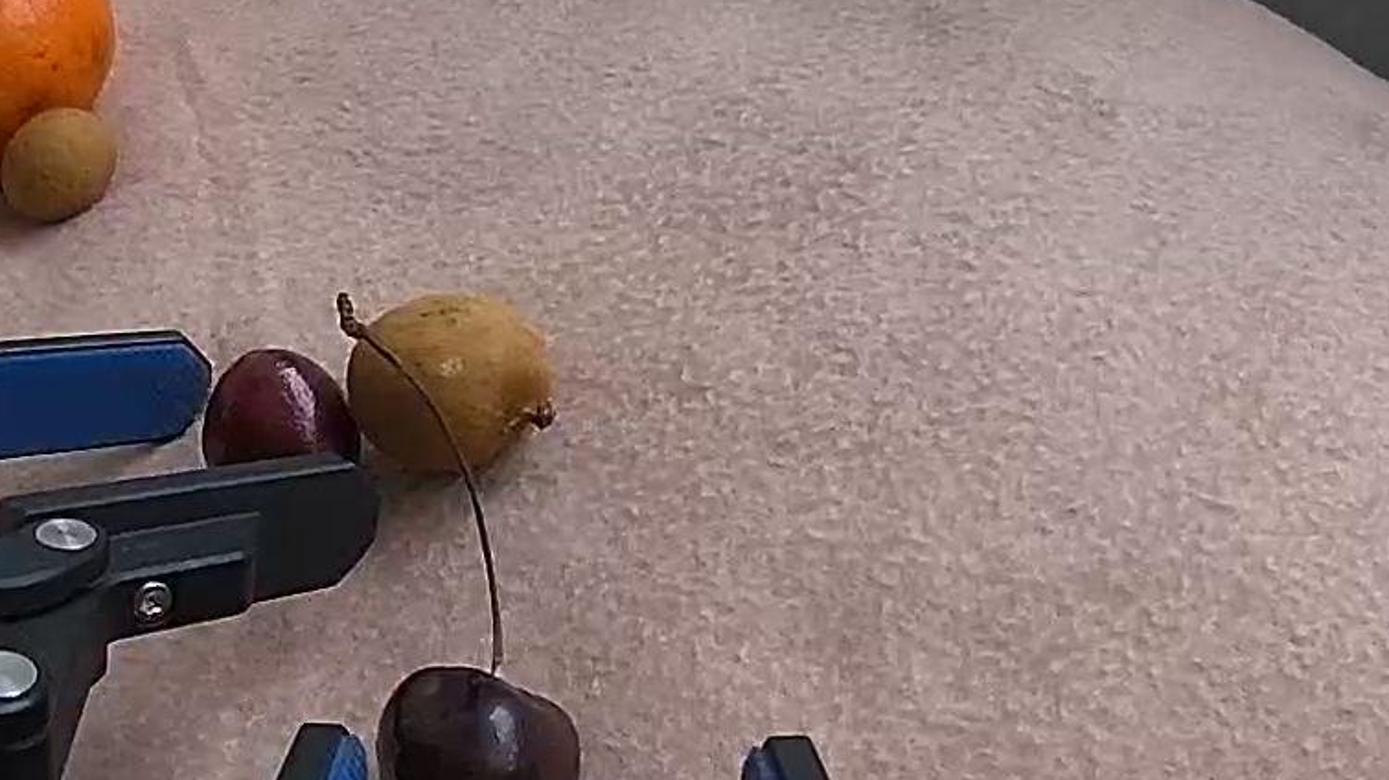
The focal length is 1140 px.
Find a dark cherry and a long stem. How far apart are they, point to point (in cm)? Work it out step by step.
Dark cherry: pixel (271, 405), depth ≈ 16.6 cm
Long stem: pixel (403, 365), depth ≈ 15.9 cm
Gap across the image ≈ 2.1 cm
Depth gap = 16.6 − 15.9 = 0.7 cm
Distance = √(gap across the image² + depth gap²) = √(2.1² + 0.7²) = 2.2 cm
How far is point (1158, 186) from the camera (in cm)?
18.0
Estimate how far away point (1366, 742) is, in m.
0.118
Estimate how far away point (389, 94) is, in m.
0.235
